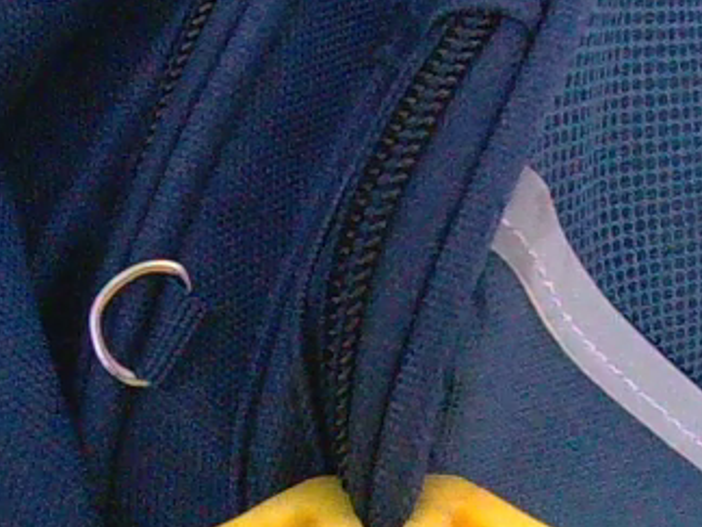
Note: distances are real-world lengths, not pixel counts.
pixel (674, 46) / pixel (401, 484) distance: 0.066 metres
the zip near (375, 194) camera depth: 0.087 metres
pixel (633, 456)-pixel (412, 356) closer to camera: pixel (412, 356)
pixel (167, 165) camera distance: 0.106 metres
